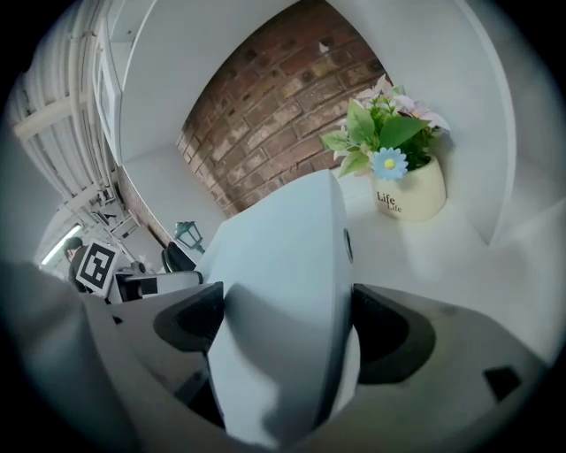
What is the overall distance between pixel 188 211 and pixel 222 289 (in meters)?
0.526

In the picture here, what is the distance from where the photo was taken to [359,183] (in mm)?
281

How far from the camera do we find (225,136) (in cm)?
43.0

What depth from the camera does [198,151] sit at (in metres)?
0.513

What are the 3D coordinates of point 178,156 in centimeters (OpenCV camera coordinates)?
(-46.3, -29.0, 45.3)

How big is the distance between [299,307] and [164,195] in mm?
591

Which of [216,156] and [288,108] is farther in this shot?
[216,156]

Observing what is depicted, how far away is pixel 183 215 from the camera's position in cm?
44.8

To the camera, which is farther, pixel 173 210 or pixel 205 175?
pixel 205 175

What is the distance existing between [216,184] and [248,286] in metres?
0.645

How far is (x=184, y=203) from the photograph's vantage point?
45.8cm

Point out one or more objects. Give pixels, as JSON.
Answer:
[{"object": "panel", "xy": [283, 257]}]

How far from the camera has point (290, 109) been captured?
12.47 inches

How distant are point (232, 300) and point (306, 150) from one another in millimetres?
417

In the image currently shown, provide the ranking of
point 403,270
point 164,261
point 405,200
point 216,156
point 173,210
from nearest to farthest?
point 403,270 → point 405,200 → point 173,210 → point 216,156 → point 164,261

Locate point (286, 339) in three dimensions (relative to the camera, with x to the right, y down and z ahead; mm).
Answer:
(1, 52, 49)

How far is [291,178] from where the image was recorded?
45.0 cm

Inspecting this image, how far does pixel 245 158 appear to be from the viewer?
18.25 inches
